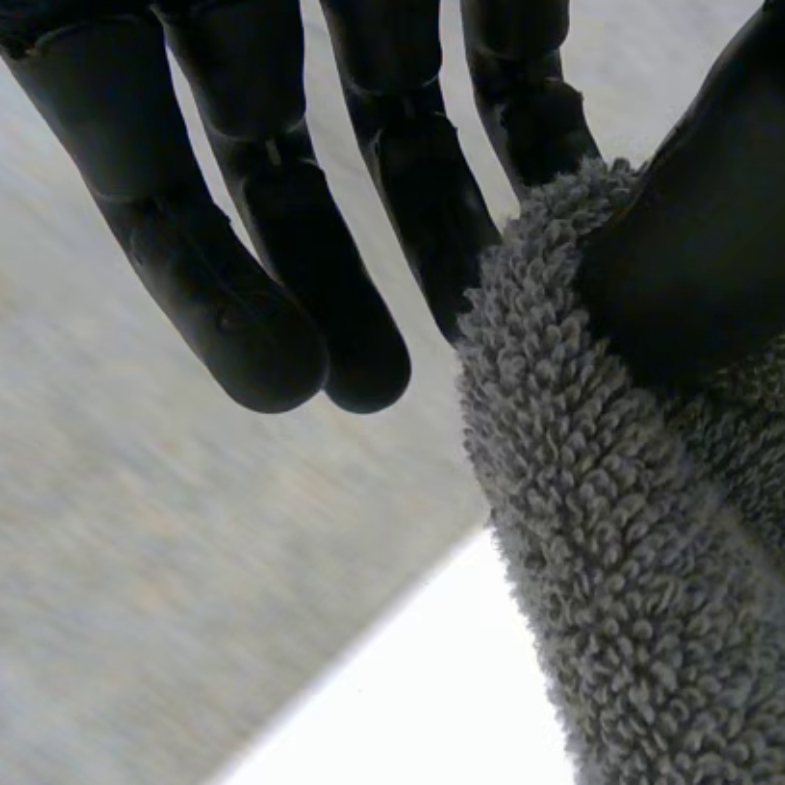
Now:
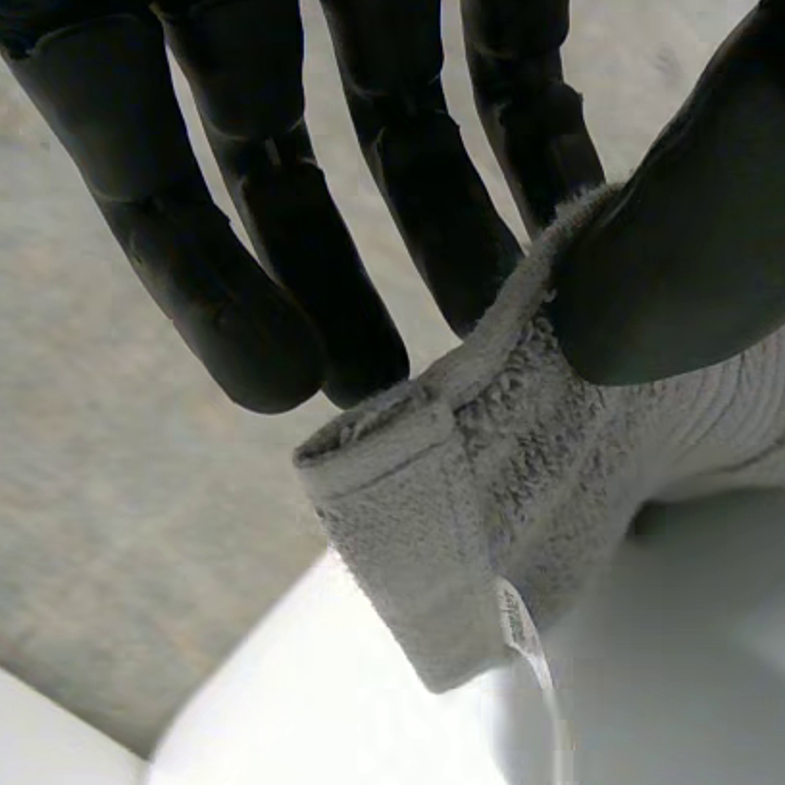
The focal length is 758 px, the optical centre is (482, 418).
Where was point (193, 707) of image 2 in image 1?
out of view
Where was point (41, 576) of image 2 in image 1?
out of view
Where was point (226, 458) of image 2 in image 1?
[155, 642]
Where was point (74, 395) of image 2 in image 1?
out of view
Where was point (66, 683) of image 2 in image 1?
out of view
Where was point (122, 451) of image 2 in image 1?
[42, 629]
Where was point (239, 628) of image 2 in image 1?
out of view
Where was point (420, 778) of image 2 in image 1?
out of view
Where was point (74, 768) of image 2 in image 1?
out of view
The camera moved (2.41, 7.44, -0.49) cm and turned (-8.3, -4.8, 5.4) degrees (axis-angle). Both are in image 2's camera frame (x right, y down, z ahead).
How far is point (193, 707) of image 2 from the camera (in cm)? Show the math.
In image 1: out of view, so can't triangulate
Depth by eye ~ 63.0 cm
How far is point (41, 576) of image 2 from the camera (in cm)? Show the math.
In image 1: out of view, so can't triangulate
Depth by eye ~ 59.8 cm
